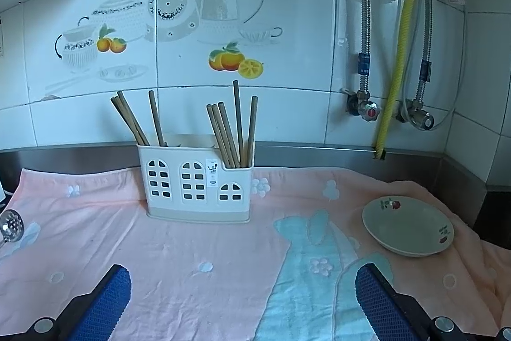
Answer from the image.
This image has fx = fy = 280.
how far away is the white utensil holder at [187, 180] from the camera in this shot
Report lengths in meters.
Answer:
It's roughly 0.457 meters from the lens.
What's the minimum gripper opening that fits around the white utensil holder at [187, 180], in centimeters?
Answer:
Approximately 18.9 centimeters.
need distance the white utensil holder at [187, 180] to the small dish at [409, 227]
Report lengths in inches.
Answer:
About 16.5 inches apart.
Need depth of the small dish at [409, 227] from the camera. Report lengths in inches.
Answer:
The small dish at [409, 227] sits about 18.1 inches away.
